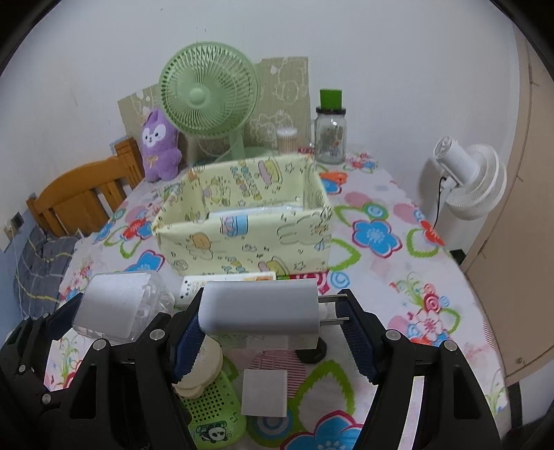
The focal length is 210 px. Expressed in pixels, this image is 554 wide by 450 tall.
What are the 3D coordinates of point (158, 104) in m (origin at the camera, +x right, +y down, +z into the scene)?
(-0.351, -0.398, 0.477)

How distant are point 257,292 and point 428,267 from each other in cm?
27.2

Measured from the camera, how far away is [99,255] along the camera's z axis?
0.33 metres

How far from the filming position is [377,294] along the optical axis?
23.0cm

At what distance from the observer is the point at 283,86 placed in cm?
47.9

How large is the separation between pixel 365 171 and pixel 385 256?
0.884ft

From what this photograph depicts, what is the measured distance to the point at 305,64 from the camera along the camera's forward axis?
0.43m

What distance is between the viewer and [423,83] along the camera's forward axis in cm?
42.3

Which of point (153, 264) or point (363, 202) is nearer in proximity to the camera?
point (153, 264)

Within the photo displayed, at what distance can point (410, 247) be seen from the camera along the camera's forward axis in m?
0.28

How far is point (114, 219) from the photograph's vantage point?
42.4cm

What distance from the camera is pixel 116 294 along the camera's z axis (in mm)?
107

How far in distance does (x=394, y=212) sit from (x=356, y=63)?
455 millimetres

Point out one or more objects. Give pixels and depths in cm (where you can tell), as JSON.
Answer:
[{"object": "white charger", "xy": [260, 308], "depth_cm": 9.1}, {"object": "card box", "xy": [229, 279]}, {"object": "green perforated panda case", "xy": [211, 412], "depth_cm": 14.4}, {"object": "open yellow cartoon-print storage box", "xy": [242, 239], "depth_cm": 21.3}, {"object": "white square", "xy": [265, 393], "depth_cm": 14.7}, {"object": "white fan", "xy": [471, 180]}]

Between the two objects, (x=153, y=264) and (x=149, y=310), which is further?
(x=153, y=264)

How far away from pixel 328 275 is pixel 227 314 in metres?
0.19

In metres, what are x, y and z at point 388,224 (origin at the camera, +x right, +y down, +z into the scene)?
(0.186, -0.021, 0.317)

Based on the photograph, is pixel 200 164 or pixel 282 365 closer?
pixel 282 365
